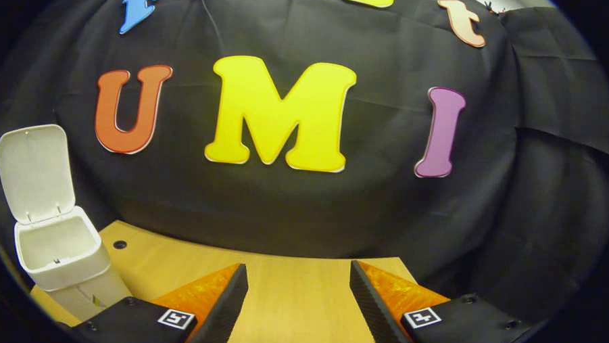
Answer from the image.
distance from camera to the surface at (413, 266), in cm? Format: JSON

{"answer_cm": 67.7}

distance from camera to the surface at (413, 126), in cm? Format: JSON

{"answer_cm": 51.9}

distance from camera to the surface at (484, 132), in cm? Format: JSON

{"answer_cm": 52.6}

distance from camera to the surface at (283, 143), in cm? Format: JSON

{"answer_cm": 50.2}

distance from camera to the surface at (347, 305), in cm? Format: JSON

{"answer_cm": 44.9}

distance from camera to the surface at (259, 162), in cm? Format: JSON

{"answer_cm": 50.9}

